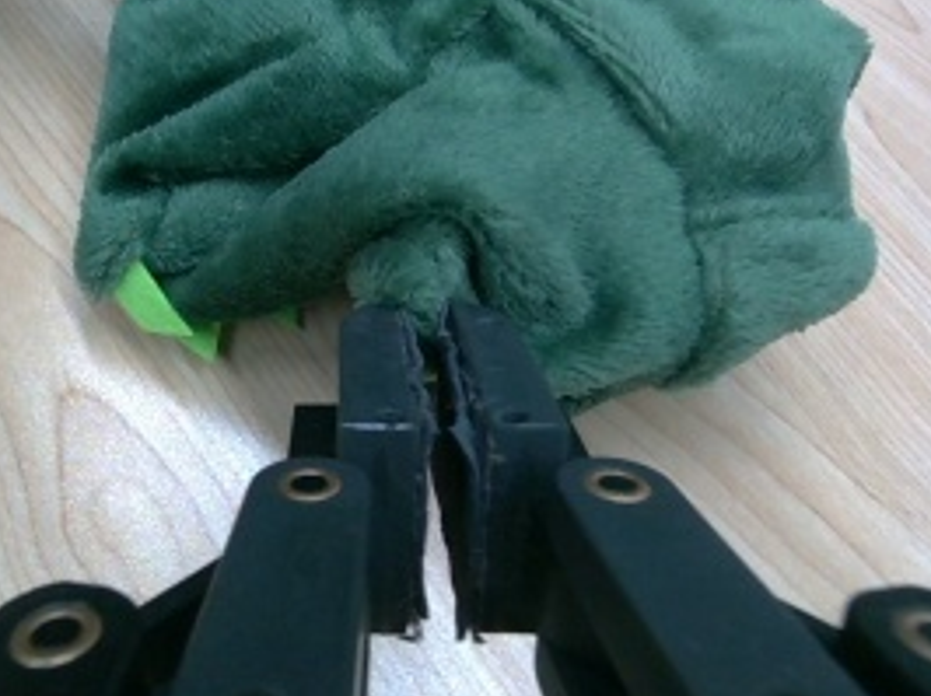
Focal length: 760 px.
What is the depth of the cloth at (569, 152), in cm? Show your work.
Physical span ≈ 14.1 cm
Opposite edges: (92, 152), (845, 152)
Span in the image = 845 - 92 = 753 px
Depth = focal length * physical span / span in the image = 760 * 14.1 / 753 = 14.2 cm
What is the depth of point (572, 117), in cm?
13.4
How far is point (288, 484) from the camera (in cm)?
7.0
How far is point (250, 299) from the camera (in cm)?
14.0
